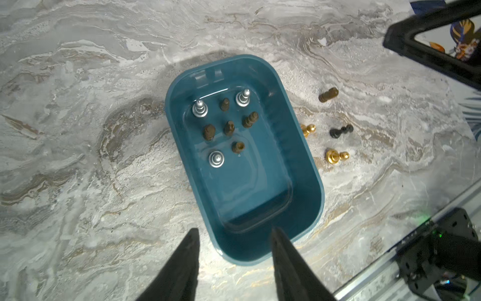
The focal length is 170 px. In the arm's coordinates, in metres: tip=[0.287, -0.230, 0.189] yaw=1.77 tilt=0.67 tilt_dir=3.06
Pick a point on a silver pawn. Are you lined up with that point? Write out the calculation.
Silver pawn: at (243, 98)
Where the gripper would land if it went straight down: (214, 197)
Offset right in the image ≈ 0.044 m
Offset up in the image ≈ 0.146 m
Image right, in the arm's axes = (cos(yaw), sin(yaw)) = (cos(1.77), sin(1.77)) = (-0.198, 0.980)
Image up, in the arm's axes = (-sin(yaw), cos(yaw)) = (-0.980, -0.198)
Move = offset right * image right + offset up * image up = 0.044 * (-0.198, 0.980) + 0.146 * (-0.980, -0.198) = (-0.152, 0.014) m
New position = tip + move = (0.287, -0.230) + (-0.152, 0.014) = (0.135, -0.216) m
Distance to move = sqrt((-0.152)^2 + 0.014^2) = 0.153 m
Lined up (within 0.02 m)? 0.153 >= 0.02, so no
